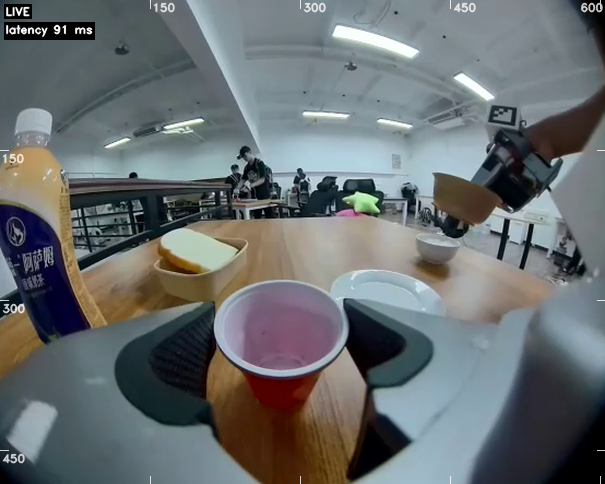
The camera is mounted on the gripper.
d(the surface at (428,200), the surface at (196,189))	20.0 ft
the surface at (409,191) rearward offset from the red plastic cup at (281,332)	18.0 ft
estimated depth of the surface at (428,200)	15.1 ft
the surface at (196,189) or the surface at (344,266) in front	the surface at (344,266)
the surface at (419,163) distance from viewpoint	16.9 ft
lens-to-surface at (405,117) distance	13.3 ft
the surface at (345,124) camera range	16.4 ft
